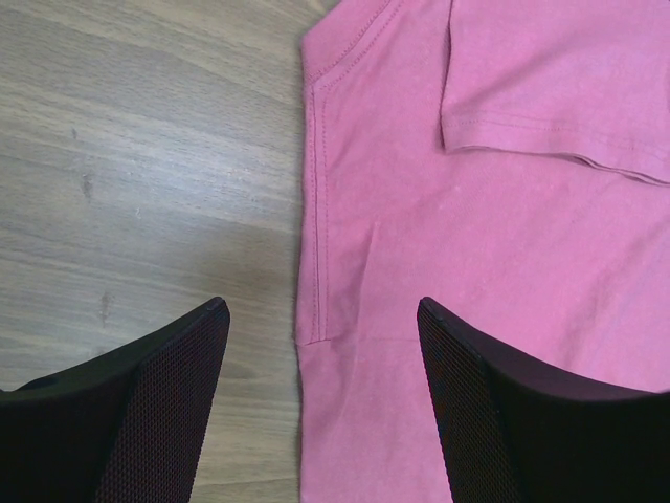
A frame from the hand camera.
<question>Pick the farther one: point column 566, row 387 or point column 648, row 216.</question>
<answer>Point column 648, row 216</answer>
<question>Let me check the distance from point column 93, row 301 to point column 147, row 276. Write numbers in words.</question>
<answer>Three centimetres</answer>
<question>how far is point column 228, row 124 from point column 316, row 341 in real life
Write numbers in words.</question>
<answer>Thirteen centimetres</answer>
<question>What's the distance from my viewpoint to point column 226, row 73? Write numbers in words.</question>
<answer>Twenty-one centimetres</answer>
